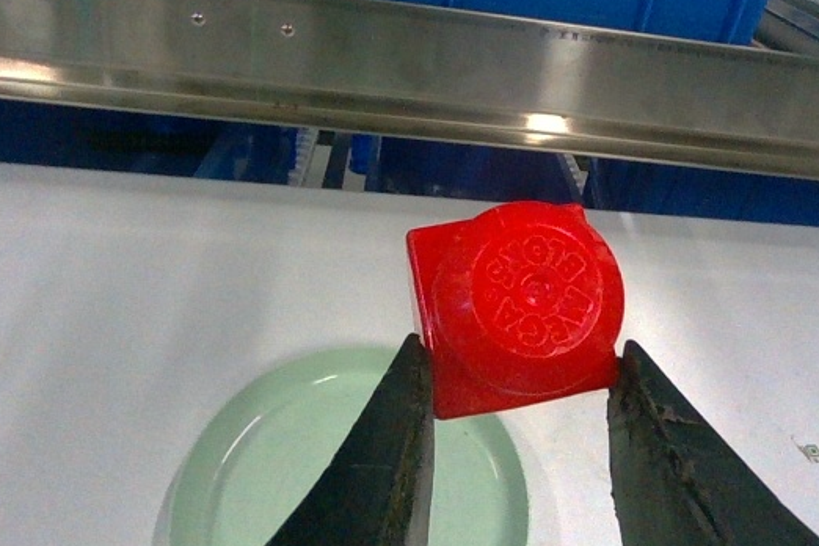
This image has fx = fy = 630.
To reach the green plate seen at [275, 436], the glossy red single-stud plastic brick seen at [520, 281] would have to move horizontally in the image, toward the left.
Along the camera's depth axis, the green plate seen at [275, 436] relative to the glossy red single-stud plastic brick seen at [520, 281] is farther.
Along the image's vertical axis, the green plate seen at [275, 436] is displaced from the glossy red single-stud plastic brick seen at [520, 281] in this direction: down.
